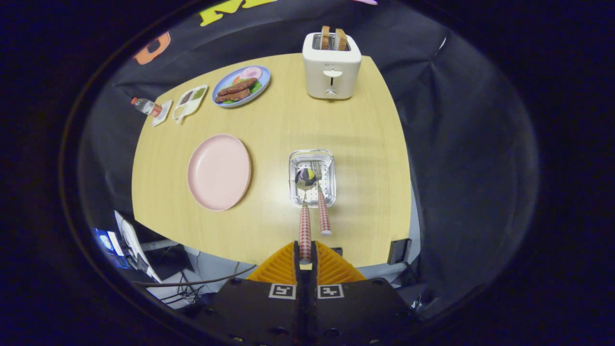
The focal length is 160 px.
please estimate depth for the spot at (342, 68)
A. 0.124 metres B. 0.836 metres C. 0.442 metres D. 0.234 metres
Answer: D
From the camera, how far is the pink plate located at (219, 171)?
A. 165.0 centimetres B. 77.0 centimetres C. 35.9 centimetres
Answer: C
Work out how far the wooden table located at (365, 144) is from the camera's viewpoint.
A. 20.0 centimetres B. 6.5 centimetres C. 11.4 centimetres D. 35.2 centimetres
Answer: D
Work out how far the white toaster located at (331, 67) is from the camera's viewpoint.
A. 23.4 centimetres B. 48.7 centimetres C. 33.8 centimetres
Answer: A
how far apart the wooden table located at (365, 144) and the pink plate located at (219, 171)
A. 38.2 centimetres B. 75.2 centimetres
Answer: A
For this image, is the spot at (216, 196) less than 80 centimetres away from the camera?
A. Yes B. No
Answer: A
